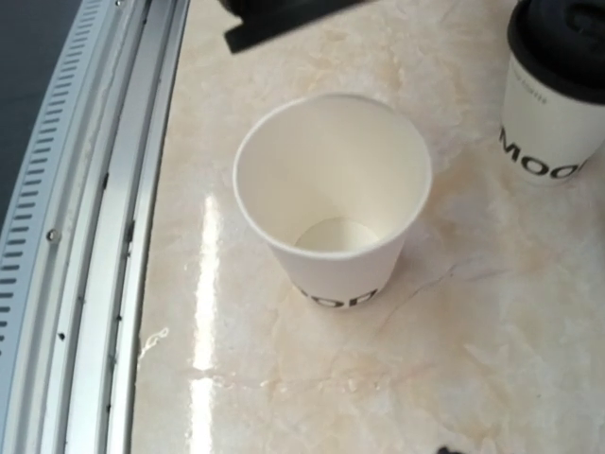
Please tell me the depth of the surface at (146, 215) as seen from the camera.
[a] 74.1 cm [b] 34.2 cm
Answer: b
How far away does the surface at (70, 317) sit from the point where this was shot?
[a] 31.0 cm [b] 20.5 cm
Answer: a
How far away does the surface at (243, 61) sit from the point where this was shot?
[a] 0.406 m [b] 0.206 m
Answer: a
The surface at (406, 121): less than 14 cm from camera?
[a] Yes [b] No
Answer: b
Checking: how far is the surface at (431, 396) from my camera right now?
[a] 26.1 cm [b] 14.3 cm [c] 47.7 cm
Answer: a
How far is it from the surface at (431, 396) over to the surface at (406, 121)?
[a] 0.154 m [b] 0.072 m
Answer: a
